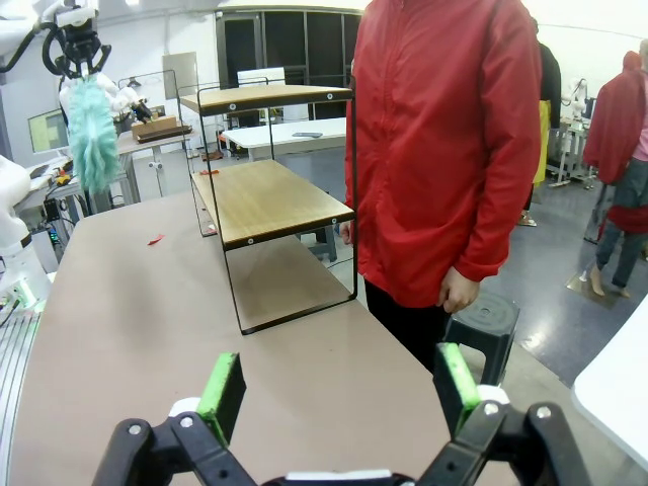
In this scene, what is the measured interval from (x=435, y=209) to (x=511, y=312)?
2.681 ft

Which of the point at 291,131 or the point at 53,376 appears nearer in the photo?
the point at 53,376

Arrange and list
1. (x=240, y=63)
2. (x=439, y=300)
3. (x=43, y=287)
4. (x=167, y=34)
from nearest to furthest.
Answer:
(x=439, y=300)
(x=43, y=287)
(x=167, y=34)
(x=240, y=63)

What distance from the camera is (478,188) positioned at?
596 millimetres

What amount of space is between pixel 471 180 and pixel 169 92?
20.350ft

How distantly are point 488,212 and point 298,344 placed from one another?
0.375 metres

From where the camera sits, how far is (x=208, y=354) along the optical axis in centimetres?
51.0

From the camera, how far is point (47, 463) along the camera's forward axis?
0.311 metres

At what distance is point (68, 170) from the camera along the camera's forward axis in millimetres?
2222

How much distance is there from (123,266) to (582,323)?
2.029m

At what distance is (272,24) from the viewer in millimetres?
6050

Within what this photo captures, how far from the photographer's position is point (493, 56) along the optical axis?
0.472 meters

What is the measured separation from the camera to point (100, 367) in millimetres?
476

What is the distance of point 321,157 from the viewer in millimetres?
4625

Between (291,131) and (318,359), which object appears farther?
(291,131)

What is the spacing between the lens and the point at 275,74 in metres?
5.355

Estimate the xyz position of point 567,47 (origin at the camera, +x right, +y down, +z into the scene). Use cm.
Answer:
(388.2, -327.8, 419.7)

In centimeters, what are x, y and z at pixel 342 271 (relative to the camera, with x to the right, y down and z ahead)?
(10.4, 10.7, 202.2)

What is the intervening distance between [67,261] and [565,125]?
4.499 metres

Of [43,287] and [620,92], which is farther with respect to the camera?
[620,92]

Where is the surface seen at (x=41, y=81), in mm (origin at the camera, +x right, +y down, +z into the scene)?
(-4430, -2680, 3987)

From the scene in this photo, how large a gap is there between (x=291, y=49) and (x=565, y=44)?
5.132 metres

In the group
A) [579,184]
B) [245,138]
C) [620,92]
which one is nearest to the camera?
[620,92]
